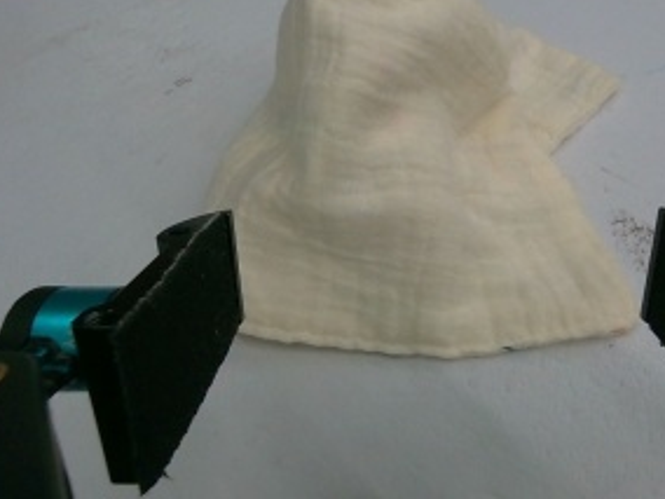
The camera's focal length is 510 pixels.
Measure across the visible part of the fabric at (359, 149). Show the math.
True span ≈ 14.9 cm
Edges: (224, 162), (574, 130)
Apparent span = √((574 − 224)² + (162 − 130)²) = 351 px
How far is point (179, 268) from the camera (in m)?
0.077
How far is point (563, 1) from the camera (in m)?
0.305
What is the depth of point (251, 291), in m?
0.168
